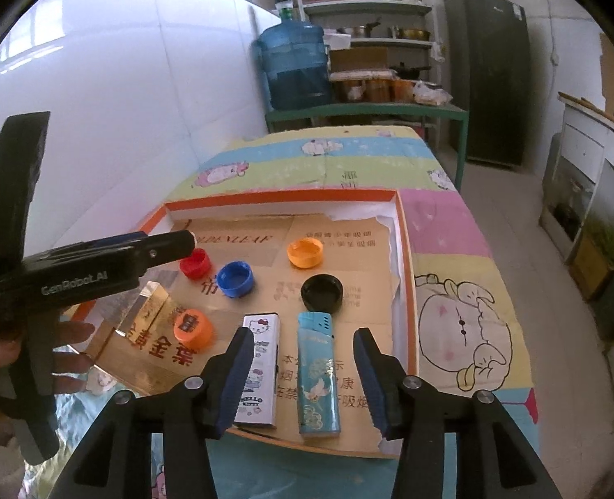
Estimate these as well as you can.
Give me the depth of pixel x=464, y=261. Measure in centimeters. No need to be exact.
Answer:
approximately 20 cm
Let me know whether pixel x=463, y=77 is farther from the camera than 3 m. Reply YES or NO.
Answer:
NO
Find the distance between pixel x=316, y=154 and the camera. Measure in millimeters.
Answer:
approximately 448 mm
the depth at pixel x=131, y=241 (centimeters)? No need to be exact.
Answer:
approximately 12 cm
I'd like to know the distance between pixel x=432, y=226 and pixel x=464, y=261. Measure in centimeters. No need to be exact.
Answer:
approximately 6 cm
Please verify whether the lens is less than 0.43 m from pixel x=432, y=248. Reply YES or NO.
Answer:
YES
